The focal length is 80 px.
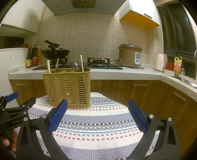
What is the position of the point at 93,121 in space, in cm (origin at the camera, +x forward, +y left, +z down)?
(22.0, 1.5, 13.5)

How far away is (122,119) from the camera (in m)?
0.224

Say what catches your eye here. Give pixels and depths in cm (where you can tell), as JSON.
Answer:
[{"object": "sink", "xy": [184, 80]}, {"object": "kettle", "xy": [160, 63], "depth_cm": 68.7}, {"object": "white counter", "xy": [123, 74], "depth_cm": 45.7}, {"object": "rice cooker", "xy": [130, 55], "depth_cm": 68.2}]

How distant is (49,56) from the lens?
55.9 centimetres

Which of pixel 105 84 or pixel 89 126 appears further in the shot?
pixel 105 84

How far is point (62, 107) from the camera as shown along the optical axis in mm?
89

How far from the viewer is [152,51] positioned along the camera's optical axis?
35.53 inches

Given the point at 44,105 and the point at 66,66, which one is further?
the point at 66,66

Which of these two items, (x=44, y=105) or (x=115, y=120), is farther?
(x=44, y=105)

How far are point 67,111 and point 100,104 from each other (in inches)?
5.58

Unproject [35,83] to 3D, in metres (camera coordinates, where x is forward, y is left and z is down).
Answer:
(0.410, 0.447, 0.023)

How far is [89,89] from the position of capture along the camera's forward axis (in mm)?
263

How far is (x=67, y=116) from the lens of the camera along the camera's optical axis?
0.231m

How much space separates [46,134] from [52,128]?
0.62 inches

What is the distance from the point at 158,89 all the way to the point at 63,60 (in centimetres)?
99.0

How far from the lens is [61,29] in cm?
78.7

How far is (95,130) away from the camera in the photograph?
0.613 ft

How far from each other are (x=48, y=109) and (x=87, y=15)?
1155 millimetres
